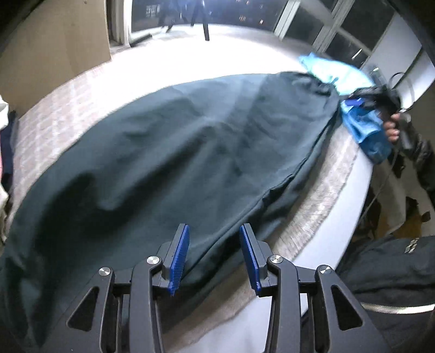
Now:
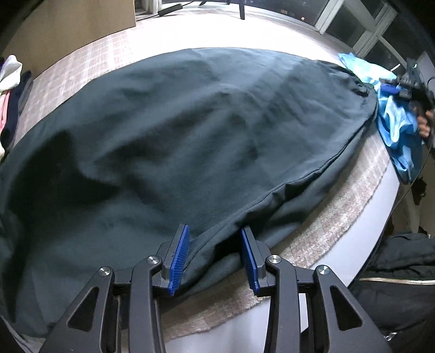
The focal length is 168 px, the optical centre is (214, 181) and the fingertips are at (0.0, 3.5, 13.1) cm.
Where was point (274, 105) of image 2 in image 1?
[248, 128]
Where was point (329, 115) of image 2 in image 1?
[295, 123]
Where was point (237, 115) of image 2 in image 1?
[221, 143]
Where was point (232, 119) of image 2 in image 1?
[217, 147]
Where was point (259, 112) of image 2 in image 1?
[237, 137]
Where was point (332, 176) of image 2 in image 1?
[304, 175]
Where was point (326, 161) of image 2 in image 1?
[298, 166]
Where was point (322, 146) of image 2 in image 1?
[292, 153]
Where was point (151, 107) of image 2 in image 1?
[152, 146]
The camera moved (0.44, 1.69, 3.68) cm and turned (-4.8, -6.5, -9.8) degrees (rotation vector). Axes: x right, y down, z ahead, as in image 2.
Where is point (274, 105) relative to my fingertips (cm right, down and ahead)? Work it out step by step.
In image 1: (248, 128)
Lens distortion: too large to triangulate
Depth: about 17.0 cm
Right of the camera: about 6.9 cm
Down from the camera: about -8.8 cm
From the fingertips = (right, down, depth) - fingertips = (6.9, -8.8, 17.0) - (0.0, 3.5, 13.1) = (6.9, -12.3, 3.9) cm
Between the fingers? no
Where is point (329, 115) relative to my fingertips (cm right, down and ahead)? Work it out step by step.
In image 1: (295, 123)
Lens distortion: too large to triangulate
Depth: about 18.5 cm
Right of the camera: about 16.5 cm
Down from the camera: about -9.5 cm
From the fingertips = (right, down, depth) - fingertips = (16.5, -9.5, 18.5) - (0.0, 3.5, 13.1) = (16.5, -13.0, 5.4) cm
Between the fingers? no
